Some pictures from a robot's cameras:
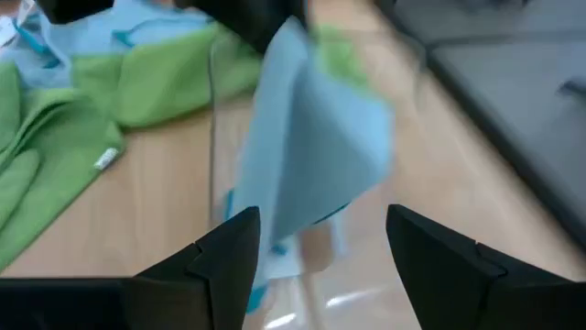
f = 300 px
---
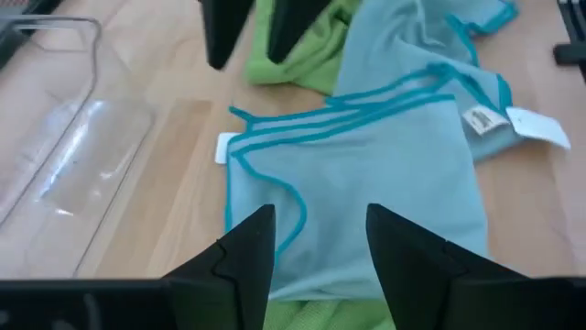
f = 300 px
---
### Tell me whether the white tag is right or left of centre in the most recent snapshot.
right

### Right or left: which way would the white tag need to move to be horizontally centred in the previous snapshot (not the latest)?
right

